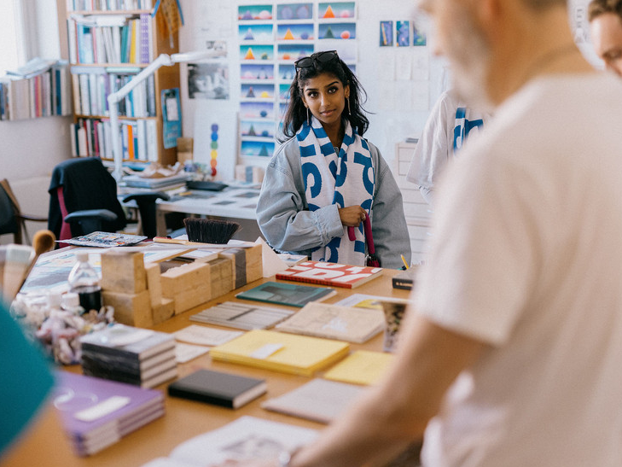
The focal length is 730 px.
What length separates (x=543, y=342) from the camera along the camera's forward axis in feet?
2.93

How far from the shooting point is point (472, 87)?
954 millimetres

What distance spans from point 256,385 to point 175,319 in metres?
0.56

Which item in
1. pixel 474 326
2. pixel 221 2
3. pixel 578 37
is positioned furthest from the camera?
pixel 221 2

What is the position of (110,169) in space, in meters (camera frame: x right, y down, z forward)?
(-1.56, -0.50, 5.64)

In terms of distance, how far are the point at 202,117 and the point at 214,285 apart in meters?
3.52

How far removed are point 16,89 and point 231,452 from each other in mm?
4623

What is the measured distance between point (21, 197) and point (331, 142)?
9.64 feet

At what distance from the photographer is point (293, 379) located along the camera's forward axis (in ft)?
5.50

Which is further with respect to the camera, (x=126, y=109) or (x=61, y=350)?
(x=126, y=109)

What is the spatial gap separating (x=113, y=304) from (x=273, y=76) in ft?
11.7

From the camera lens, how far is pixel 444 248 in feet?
2.78

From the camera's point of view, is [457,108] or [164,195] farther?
[164,195]

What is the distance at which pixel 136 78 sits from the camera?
4.94m

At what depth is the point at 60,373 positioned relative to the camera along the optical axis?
1639mm

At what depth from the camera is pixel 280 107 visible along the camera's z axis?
206 inches

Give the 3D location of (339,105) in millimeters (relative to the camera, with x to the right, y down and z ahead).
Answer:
(121, -550, 3145)

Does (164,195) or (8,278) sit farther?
(164,195)

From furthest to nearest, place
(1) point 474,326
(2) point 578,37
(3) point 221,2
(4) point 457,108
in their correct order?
(3) point 221,2, (2) point 578,37, (4) point 457,108, (1) point 474,326

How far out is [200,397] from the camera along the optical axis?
156 centimetres

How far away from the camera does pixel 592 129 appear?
0.86 meters

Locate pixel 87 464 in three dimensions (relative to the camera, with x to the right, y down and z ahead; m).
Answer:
(-0.40, 0.42, 1.31)

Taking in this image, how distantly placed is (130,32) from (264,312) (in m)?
3.90
